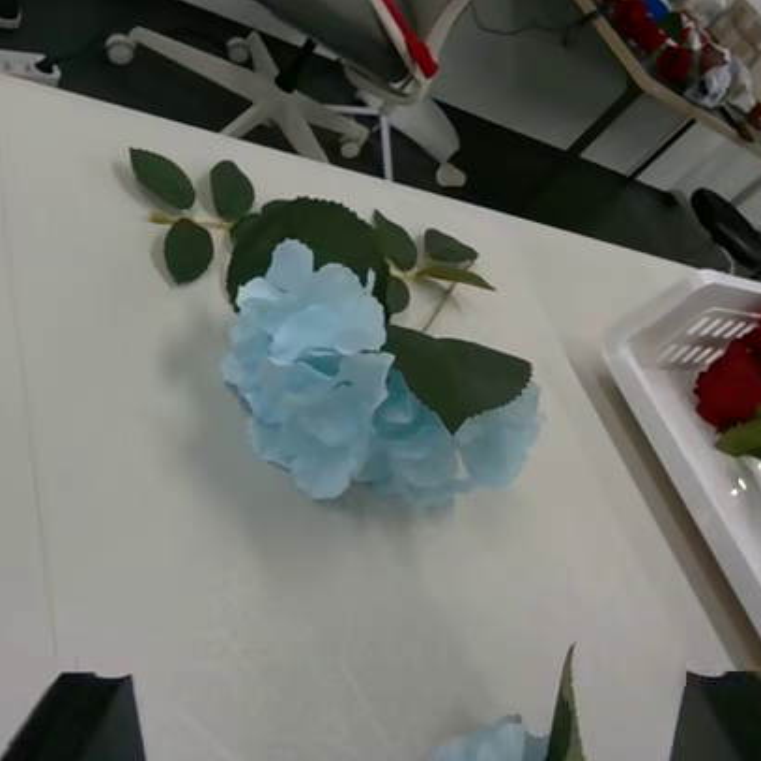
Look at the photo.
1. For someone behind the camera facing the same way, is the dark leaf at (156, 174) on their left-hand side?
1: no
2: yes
2: yes
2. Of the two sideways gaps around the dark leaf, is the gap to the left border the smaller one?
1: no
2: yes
2: yes
